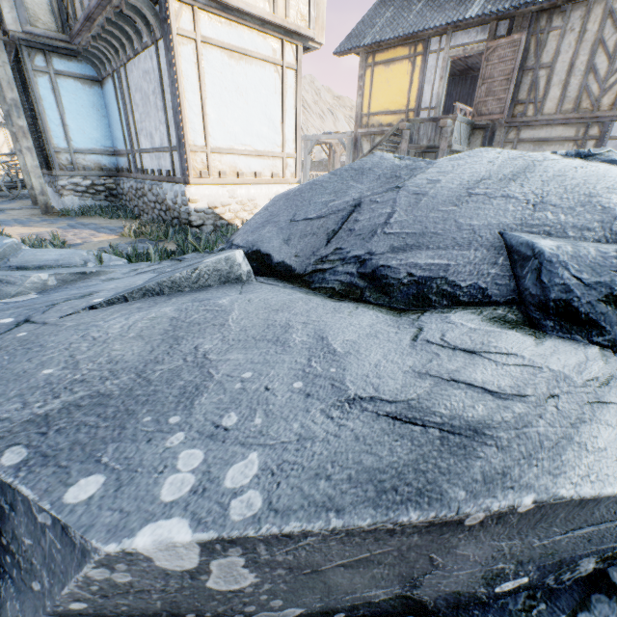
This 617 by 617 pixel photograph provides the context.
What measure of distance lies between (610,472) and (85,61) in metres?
12.1

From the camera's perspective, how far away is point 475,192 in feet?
10.5

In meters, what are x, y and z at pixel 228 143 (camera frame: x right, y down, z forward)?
(-1.70, -3.49, 6.51)

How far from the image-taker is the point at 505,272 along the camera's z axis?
107 inches

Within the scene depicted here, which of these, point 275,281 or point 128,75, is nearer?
point 275,281

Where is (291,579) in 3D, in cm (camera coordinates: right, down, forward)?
(-8, 133, 151)

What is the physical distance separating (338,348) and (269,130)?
261 inches

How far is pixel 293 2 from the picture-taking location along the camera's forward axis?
634 centimetres

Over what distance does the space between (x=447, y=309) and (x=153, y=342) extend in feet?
7.73

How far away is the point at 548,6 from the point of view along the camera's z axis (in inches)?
345

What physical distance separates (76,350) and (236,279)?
1475mm

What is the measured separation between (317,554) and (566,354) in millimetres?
2085

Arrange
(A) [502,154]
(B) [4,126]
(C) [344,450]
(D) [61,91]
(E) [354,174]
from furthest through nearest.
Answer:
1. (B) [4,126]
2. (D) [61,91]
3. (E) [354,174]
4. (A) [502,154]
5. (C) [344,450]

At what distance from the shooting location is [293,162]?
7.79 m

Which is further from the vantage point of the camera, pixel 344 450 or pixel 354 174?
pixel 354 174

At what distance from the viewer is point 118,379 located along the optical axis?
1.83 meters

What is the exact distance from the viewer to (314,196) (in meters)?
4.01

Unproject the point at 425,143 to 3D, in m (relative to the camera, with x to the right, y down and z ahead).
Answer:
(3.99, -5.63, 10.51)

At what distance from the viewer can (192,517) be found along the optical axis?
1.25 meters

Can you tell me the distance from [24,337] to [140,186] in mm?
7032

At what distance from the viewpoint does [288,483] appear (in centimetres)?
138

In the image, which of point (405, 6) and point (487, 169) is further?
point (405, 6)

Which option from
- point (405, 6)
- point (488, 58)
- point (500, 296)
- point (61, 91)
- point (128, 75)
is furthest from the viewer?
point (405, 6)
